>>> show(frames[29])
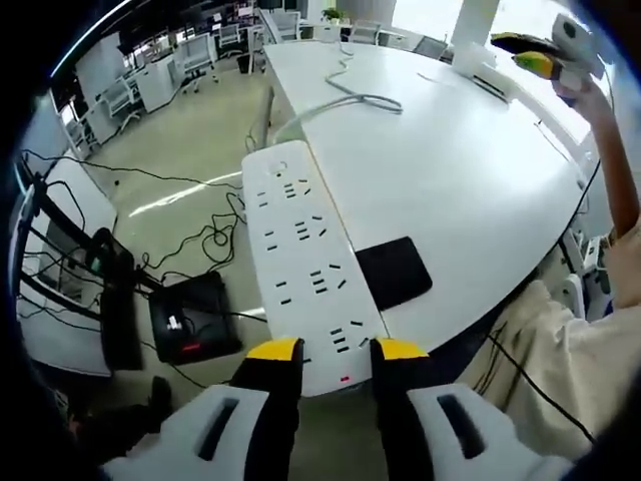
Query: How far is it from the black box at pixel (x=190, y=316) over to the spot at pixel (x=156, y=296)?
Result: 0.229 m
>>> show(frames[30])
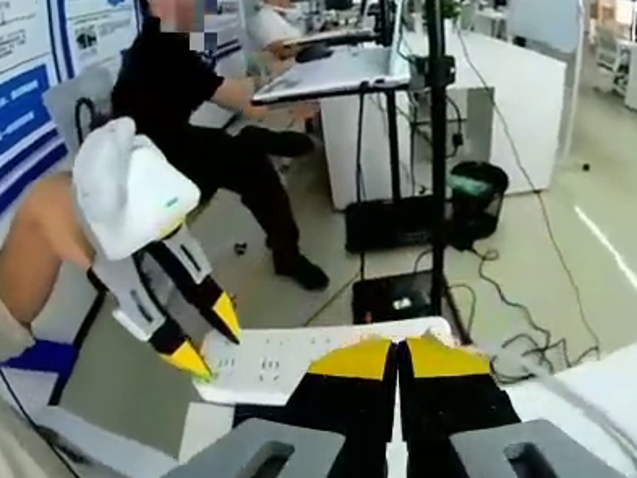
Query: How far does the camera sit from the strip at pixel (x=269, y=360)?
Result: 0.286 m
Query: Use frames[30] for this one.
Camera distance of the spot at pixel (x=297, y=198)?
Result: 2.001 m
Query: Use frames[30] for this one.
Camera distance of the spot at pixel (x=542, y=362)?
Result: 0.895 m
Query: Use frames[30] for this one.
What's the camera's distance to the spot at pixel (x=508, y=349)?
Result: 0.978 m
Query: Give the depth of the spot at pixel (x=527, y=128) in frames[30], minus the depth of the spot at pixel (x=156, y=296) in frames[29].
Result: 0.690 m
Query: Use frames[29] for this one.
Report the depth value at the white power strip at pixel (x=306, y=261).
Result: 0.149 m
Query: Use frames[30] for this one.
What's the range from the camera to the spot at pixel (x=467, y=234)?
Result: 1.395 m
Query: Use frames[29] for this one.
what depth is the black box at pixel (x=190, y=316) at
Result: 0.721 m
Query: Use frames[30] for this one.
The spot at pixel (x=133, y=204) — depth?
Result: 0.176 m
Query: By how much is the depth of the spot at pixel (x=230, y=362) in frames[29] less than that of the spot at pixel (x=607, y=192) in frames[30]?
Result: 0.735 m
